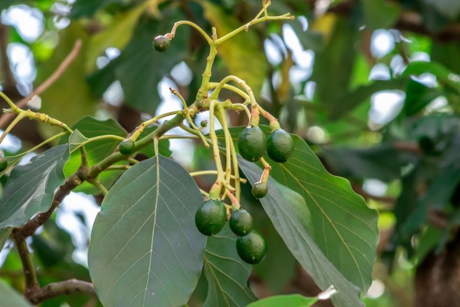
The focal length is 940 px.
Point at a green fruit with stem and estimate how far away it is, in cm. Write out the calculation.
Location: (210, 217)
Edges: (203, 234), (217, 199)
Size in pixels = √((217 − 203)² + (234 − 199)²) = 38 px
True size ≈ 3.0 cm
Depth = focal length × true size ÷ size in pixels = 940 × 3.0 ÷ 38 = 74.2 cm
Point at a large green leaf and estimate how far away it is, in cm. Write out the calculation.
Location: (329, 211)
Edges: (264, 126), (371, 281)
Size in pixels = √((371 − 264)² + (281 − 126)²) = 188 px
True size ≈ 18.2 cm
Depth = focal length × true size ÷ size in pixels = 940 × 18.2 ÷ 188 = 91.0 cm
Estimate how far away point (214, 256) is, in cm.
89.8
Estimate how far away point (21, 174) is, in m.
0.853
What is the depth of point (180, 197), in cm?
82.2
